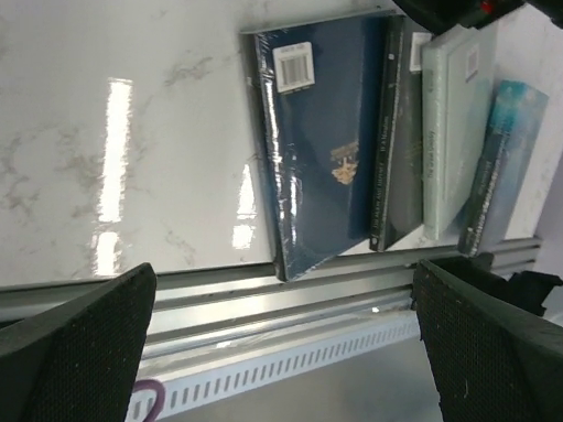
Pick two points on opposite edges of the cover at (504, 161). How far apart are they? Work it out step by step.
Actual size ≈ 21.2 cm
Opposite edges: (480, 251), (526, 84)
Apparent size = √((526 - 480)² + (251 - 84)²) = 173 px
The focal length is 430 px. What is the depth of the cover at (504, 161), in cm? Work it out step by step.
Depth = focal length · actual size / apparent size = 430 · 21.2 / 173 = 52.7 cm
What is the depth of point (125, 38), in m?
0.268
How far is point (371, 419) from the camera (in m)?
0.629
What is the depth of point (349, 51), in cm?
35.5
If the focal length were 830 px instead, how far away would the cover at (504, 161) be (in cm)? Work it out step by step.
Depth = focal length · actual size / apparent size = 830 · 21.2 / 173 = 101.7 cm
